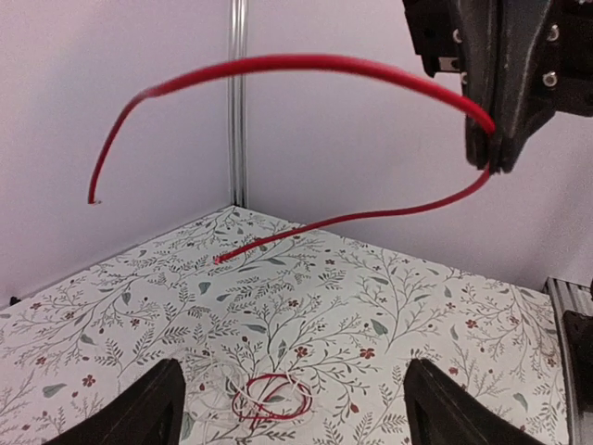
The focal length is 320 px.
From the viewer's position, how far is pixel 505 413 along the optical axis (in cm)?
23.1

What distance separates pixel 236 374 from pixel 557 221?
0.569 m

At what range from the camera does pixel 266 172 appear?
750mm

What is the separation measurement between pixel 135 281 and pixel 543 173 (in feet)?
2.295

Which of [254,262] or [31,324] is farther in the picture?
[254,262]

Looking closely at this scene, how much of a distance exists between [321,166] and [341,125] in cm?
10.0

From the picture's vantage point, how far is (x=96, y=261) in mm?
508

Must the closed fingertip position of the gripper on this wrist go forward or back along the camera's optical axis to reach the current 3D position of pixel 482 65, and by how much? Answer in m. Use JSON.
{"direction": "back", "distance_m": 0.018}

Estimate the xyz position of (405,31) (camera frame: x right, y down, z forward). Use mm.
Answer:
(200, -334, 474)

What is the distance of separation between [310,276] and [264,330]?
136 mm

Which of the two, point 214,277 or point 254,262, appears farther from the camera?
point 254,262

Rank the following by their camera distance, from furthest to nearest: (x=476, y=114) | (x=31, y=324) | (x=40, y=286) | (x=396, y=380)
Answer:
(x=40, y=286), (x=31, y=324), (x=396, y=380), (x=476, y=114)

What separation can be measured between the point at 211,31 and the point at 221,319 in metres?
0.592

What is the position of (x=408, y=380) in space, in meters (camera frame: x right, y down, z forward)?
(0.039, 0.055, 0.092)

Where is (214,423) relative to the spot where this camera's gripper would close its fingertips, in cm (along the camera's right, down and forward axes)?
(-7.3, 13.6, 14.9)

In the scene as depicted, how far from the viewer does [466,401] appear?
6.3 centimetres

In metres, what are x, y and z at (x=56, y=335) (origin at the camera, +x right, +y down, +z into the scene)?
(-0.307, 0.152, 0.312)

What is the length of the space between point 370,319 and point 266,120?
501 mm

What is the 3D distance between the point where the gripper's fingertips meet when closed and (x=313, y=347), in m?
0.268

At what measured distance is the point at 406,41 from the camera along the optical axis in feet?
1.576

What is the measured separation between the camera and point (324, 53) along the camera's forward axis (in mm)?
575

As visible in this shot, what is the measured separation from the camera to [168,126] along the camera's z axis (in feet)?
1.912

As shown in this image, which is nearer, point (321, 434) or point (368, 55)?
point (321, 434)

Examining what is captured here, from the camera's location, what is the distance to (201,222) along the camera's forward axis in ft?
2.146

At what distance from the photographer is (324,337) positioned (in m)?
0.358

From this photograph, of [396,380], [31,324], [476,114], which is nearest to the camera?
[476,114]

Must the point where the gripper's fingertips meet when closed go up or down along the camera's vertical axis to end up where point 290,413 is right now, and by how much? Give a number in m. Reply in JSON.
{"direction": "down", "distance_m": 0.131}
